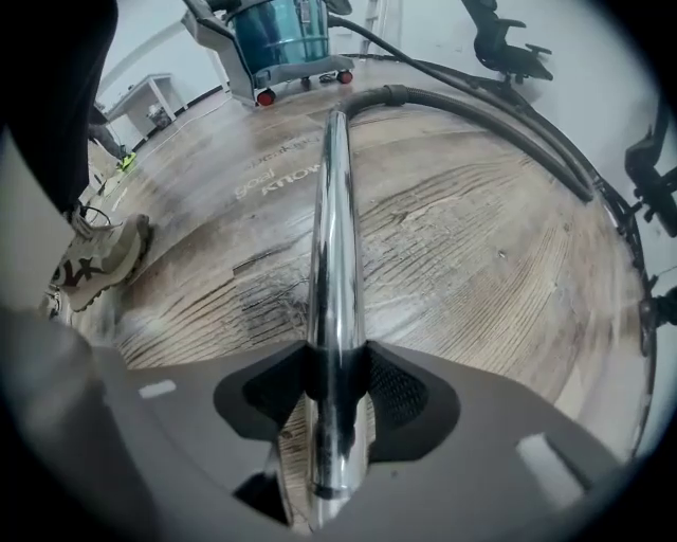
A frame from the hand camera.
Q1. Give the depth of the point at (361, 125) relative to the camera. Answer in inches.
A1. 8.4 inches

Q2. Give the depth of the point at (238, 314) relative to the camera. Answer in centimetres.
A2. 11.9 centimetres

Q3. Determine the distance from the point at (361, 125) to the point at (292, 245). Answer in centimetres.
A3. 23.9 centimetres

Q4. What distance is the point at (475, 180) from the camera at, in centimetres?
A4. 15.7 centimetres

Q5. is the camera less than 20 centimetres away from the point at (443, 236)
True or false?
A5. true

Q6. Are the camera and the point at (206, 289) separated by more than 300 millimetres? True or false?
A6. false

